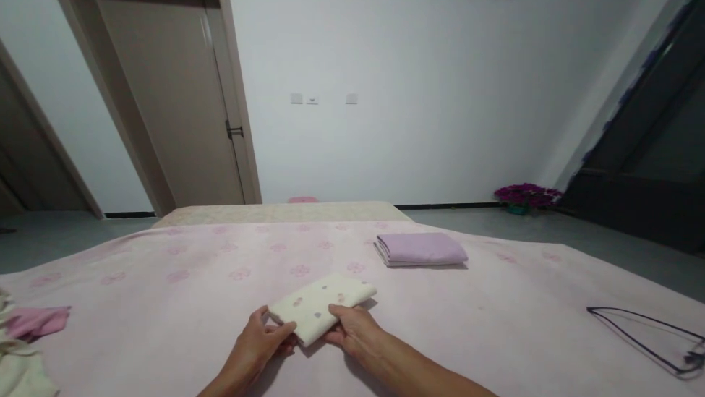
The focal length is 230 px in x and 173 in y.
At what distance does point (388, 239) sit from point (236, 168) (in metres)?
1.840

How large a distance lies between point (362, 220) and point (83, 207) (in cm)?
249.7

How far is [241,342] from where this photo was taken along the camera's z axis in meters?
0.293

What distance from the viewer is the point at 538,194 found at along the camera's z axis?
236.6cm

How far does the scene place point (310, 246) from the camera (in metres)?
0.672

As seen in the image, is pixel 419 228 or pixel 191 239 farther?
pixel 419 228

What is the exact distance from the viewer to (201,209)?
3.176 feet

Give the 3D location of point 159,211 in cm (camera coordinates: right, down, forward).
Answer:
(-174.7, 15.2, 188.2)

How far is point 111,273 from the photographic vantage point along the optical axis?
503 millimetres

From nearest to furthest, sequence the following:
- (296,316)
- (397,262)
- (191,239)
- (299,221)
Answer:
(296,316) < (397,262) < (191,239) < (299,221)

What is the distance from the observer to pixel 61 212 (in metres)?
1.654

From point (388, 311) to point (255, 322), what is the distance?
0.256m

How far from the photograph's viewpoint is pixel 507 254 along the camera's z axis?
72.0 centimetres

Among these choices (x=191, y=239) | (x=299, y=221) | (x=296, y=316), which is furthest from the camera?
(x=299, y=221)

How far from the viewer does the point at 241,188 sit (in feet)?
6.798

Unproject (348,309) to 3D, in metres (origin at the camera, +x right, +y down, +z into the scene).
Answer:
(-0.007, 0.241, 0.350)

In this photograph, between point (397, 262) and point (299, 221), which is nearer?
point (397, 262)

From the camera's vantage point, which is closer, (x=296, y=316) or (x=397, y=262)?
(x=296, y=316)

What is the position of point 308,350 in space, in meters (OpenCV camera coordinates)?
(-0.073, 0.332, 0.341)

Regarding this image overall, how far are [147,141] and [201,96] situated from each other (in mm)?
675

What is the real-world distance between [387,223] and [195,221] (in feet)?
2.479

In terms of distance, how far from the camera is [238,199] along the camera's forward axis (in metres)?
2.105

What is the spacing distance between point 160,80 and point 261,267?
1.982 meters
